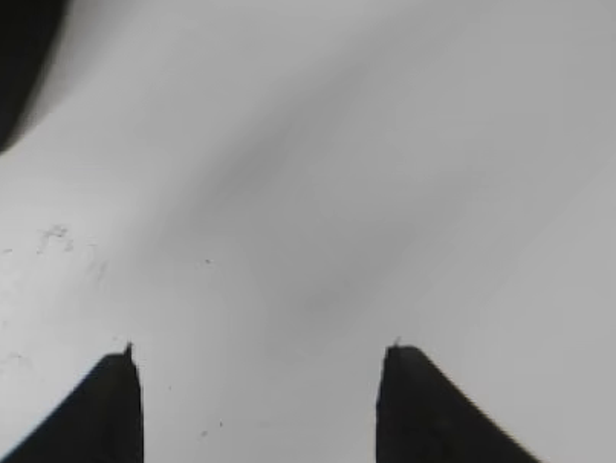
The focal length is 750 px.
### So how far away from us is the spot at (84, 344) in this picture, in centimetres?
roughly 34.7 centimetres

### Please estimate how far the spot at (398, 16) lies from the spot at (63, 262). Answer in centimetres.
roughly 19.8 centimetres

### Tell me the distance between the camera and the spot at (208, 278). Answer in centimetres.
roughly 35.7 centimetres

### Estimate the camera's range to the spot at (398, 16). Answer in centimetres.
roughly 37.0 centimetres

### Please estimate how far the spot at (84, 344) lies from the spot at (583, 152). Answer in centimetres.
roughly 26.6 centimetres

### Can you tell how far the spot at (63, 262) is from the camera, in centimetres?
roughly 34.3 centimetres

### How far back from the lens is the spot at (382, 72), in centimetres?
roughly 37.0 centimetres

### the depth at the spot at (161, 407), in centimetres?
roughly 35.5 centimetres

